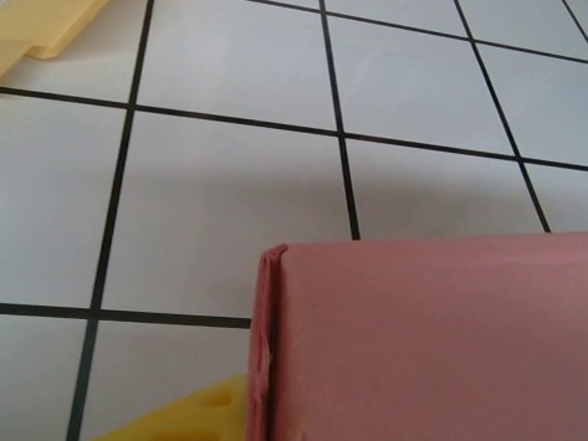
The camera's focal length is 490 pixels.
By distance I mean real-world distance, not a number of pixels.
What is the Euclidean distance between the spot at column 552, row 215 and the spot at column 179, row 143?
Somewhere around 184 millimetres.
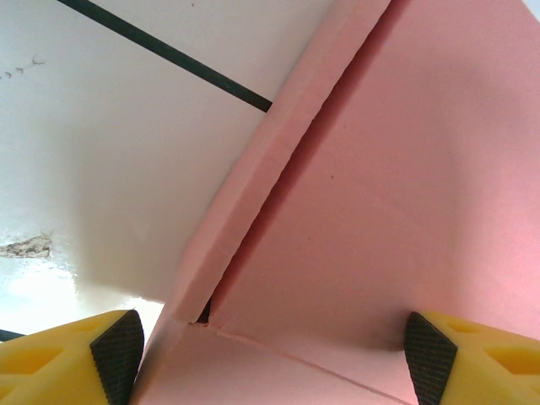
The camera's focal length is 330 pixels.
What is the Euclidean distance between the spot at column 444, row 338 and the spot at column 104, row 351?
Somewhere around 76 millimetres.
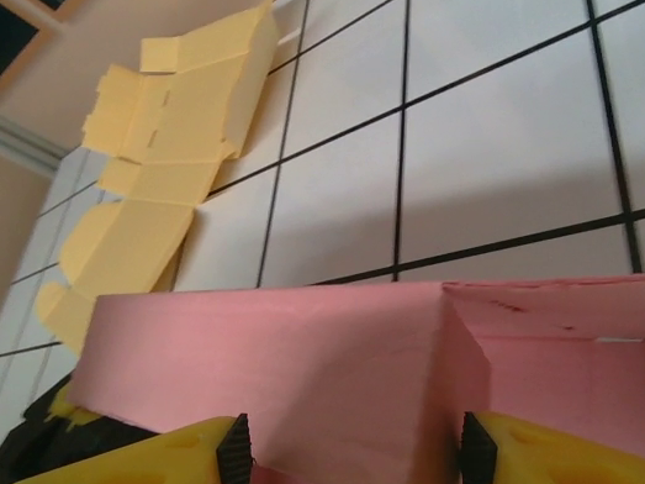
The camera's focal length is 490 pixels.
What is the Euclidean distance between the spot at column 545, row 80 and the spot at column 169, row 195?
Somewhere around 318 millimetres.
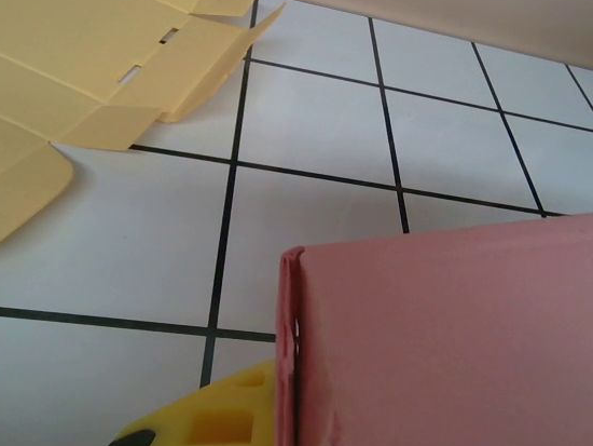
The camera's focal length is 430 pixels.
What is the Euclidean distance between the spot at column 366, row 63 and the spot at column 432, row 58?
Somewhere around 67 millimetres.
